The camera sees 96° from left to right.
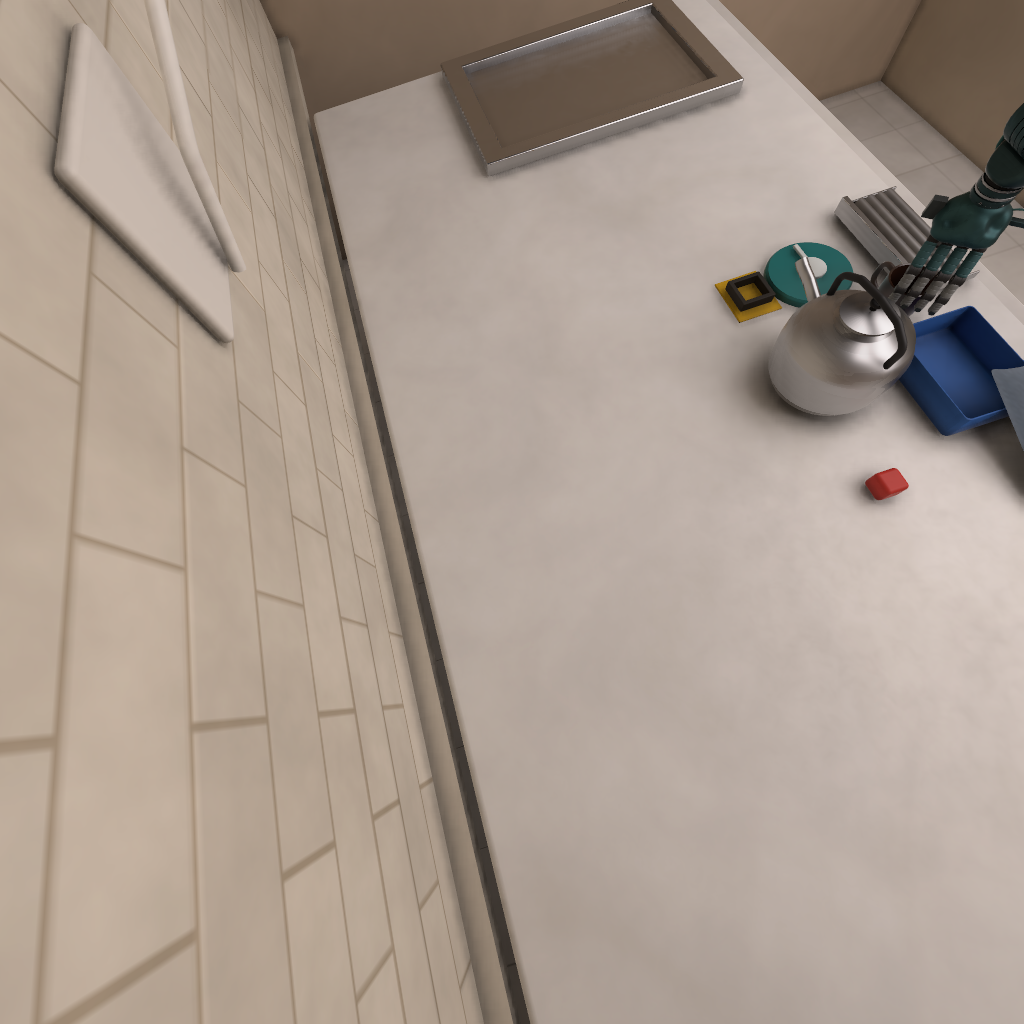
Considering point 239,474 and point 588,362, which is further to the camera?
point 588,362

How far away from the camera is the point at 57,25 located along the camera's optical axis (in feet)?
1.450

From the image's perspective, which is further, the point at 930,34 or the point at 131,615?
the point at 930,34

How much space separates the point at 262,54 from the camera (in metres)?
1.345

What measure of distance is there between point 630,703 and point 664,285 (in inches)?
36.01

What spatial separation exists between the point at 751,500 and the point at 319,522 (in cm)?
75.7

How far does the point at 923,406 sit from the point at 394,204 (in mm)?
1358

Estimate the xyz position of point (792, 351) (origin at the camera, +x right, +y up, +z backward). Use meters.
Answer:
(0.506, 0.289, -0.831)

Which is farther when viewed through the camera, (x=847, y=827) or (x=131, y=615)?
(x=847, y=827)

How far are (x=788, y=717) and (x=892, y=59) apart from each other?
355.0cm

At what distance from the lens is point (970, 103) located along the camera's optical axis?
7.099ft

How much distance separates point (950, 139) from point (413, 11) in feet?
8.557

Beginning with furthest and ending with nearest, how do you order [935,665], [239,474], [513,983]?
1. [513,983]
2. [935,665]
3. [239,474]

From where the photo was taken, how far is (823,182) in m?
1.129

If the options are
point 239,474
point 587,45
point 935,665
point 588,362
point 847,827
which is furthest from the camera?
point 587,45

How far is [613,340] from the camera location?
1035 mm

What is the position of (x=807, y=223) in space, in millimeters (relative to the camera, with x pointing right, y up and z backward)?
(699, 682, -1089)

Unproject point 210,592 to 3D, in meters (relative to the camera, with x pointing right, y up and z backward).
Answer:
(-0.257, -0.069, -0.392)

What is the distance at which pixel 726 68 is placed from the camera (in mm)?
1273

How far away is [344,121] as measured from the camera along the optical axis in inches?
57.38

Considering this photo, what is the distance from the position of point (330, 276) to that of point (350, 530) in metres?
0.818

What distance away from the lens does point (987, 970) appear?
606 millimetres

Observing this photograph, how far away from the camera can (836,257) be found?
3.348 feet
